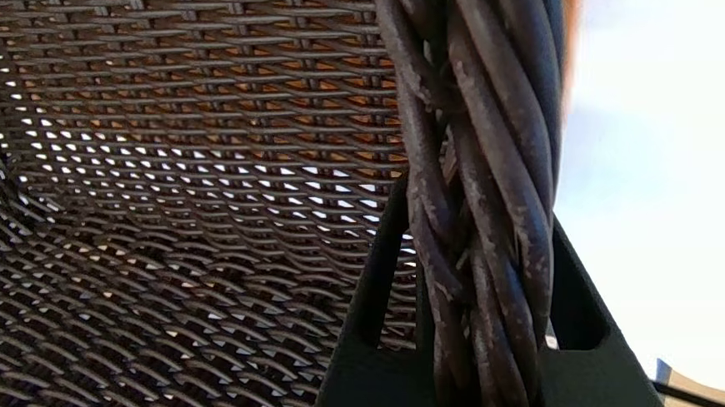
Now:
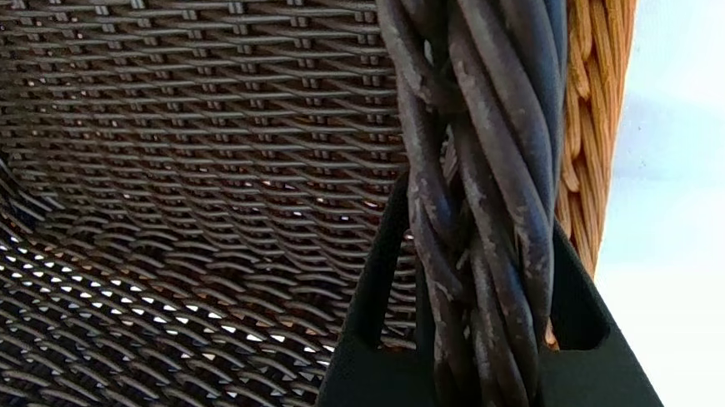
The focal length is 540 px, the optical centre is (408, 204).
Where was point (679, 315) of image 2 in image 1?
[653, 199]
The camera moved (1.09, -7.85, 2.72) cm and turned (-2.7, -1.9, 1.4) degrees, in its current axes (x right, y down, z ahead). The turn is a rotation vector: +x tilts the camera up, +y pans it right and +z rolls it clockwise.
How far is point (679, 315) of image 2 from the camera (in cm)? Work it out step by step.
In image 1: (653, 199)
Lens distortion: small
With the camera's turn undone = (653, 199) rotated by (2.7, 1.9, -1.4) degrees = (675, 167)
Disparity in y = 167 - 315 = -148 px
Pixels from centre = 167 - 204 = -37 px
Depth = (focal length * move down - pixels from centre * move ahead) / disparity = (540 * (-7.85) - (-37) * 2.72) / (-148) = (-4239 - (-100.64)) / (-148) = -4138.36 / (-148) = 28.0 cm
